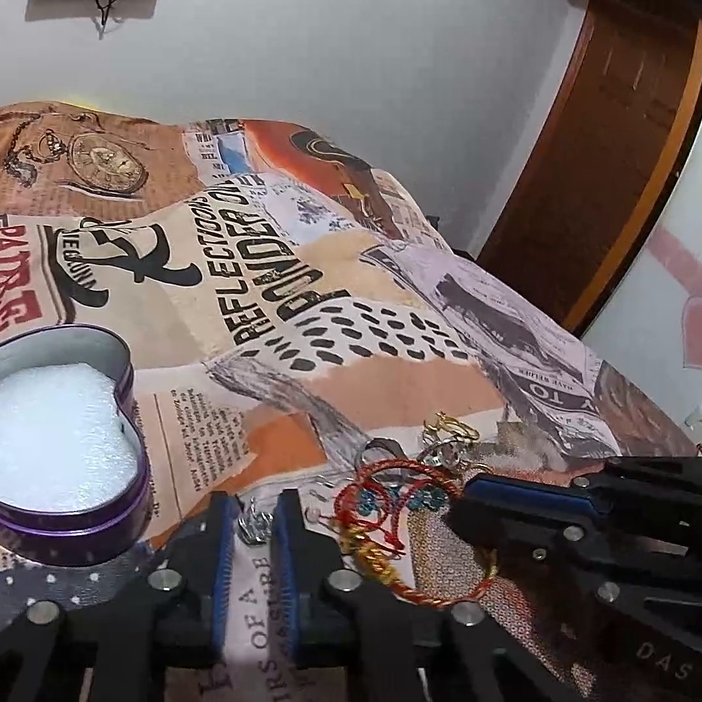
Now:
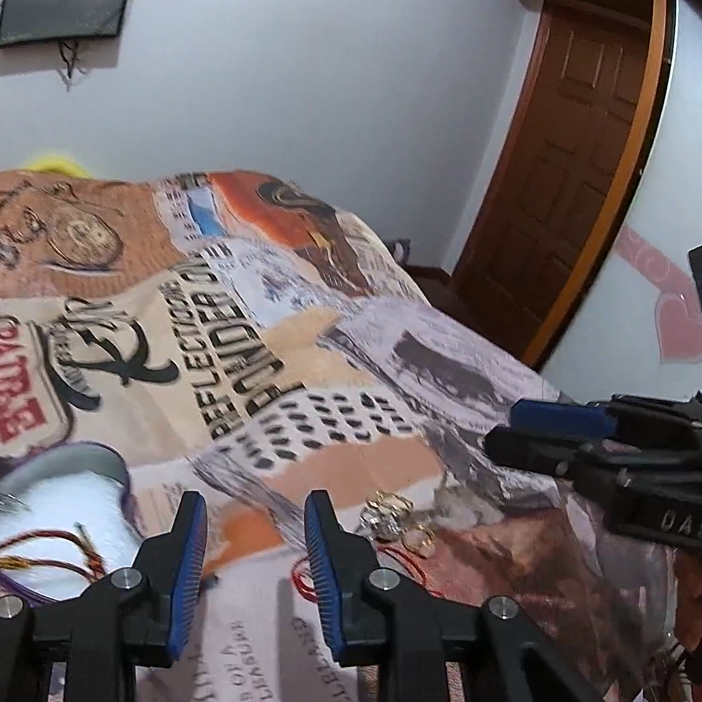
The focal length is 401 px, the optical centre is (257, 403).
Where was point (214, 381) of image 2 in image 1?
[241, 289]
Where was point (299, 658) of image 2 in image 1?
hidden
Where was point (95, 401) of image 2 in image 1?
[102, 296]
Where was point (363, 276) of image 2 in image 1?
[397, 229]
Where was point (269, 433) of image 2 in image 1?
[308, 334]
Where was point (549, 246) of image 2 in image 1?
[578, 240]
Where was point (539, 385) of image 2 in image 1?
[581, 350]
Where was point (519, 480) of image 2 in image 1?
[578, 430]
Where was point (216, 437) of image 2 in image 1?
[240, 341]
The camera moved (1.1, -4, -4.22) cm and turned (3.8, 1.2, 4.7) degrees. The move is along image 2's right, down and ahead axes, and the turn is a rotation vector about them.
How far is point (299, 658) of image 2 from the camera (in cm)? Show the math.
Match in image 1: hidden, so can't triangulate
Depth by eye ≈ 13.7 cm
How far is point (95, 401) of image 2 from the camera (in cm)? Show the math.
Match in image 1: (102, 296)
Lens distortion: too large to triangulate
Depth by eye ≈ 26.7 cm
